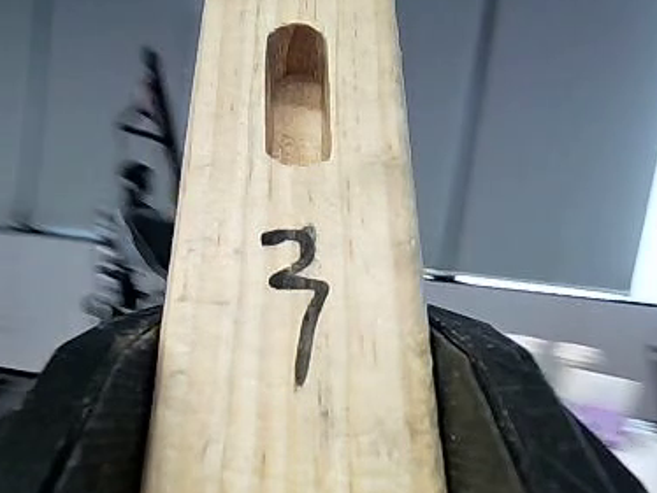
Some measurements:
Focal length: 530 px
Prompt: Please give distance of the loose slotted leg at pixel [299, 253] from the surface at [434, 379]. Give it in millimetres. Write "None" for anything that's not in the picture.
Response: 27 mm

Prompt: Find the real distance, not the image one, between the surface at [325, 467] and the surface at [252, 72]. Give it in millimetres.
Response: 66 mm

